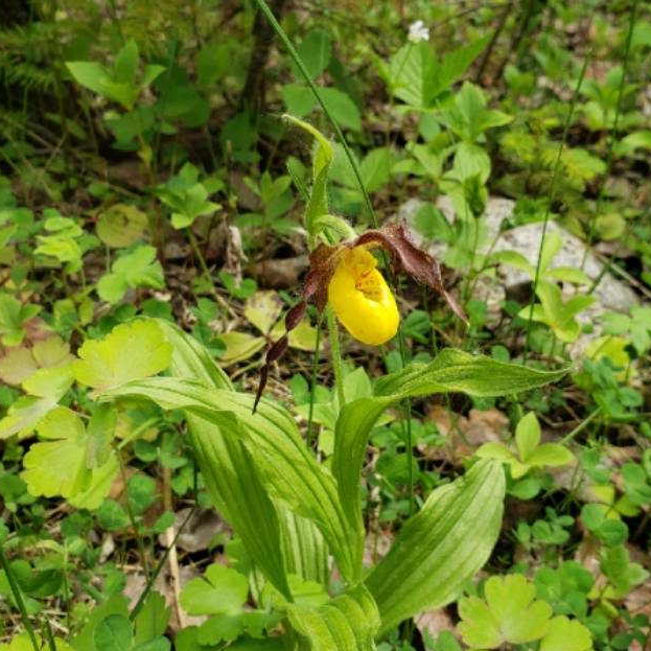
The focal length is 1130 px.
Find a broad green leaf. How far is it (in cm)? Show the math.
Pixel: (230, 466)
Edges: (165, 322), (284, 594)
Size in the image = sqrt((284 - 165)^2 + (594 - 322)^2) = 297 px
Real size ≈ 14.1 cm
Distance from the camera = focal length * real size / size in the image = 1130 * 14.1 / 297 = 53.6 cm
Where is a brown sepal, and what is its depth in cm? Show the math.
Pixel: (298, 311)
Edges: (252, 412), (338, 245)
Size in the image = sqrt((338 - 252)^2 + (412 - 245)^2) = 188 px
Real size ≈ 8.1 cm
Distance from the camera = focal length * real size / size in the image = 1130 * 8.1 / 188 = 48.7 cm
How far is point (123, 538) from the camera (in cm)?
61.4
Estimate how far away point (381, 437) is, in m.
0.648
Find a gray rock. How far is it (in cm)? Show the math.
Pixel: (529, 249)
Edges: (401, 209), (637, 303)
Size in the image = sqrt((637 - 401)^2 + (303 - 209)^2) = 254 px
Real size ≈ 19.2 cm
Distance from the camera = focal length * real size / size in the image = 1130 * 19.2 / 254 = 85.4 cm
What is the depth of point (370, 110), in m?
0.978
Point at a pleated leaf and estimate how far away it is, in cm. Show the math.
Pixel: (263, 456)
Edges: (146, 378), (359, 541)
Size in the image = sqrt((359 - 146)^2 + (541 - 378)^2) = 268 px
Real size ≈ 12.4 cm
Distance from the camera = focal length * real size / size in the image = 1130 * 12.4 / 268 = 52.3 cm
